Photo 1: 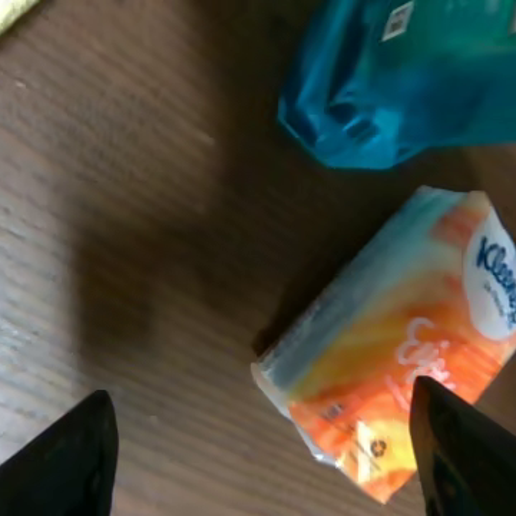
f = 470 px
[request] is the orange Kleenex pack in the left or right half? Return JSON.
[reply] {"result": "right"}
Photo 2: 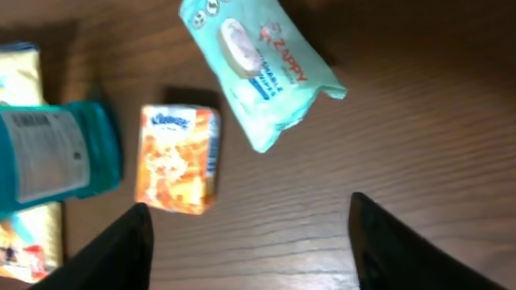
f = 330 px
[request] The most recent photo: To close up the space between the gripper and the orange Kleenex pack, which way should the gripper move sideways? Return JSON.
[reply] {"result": "left"}
